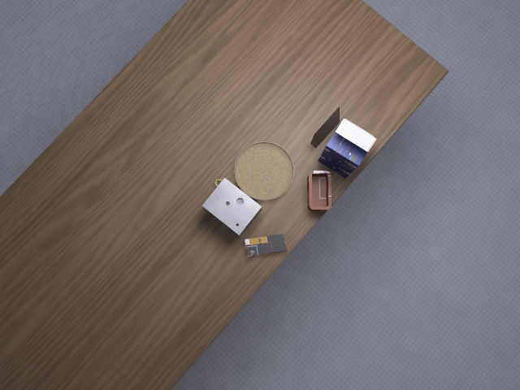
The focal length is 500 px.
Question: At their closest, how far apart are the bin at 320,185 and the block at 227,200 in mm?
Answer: 100 millimetres.

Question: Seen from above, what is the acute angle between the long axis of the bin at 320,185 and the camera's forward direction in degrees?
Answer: 2°.

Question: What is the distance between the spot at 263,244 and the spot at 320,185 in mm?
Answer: 178 millimetres.

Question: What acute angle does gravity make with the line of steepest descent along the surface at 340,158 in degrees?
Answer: 1°.

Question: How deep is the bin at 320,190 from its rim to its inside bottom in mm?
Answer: 33 millimetres.

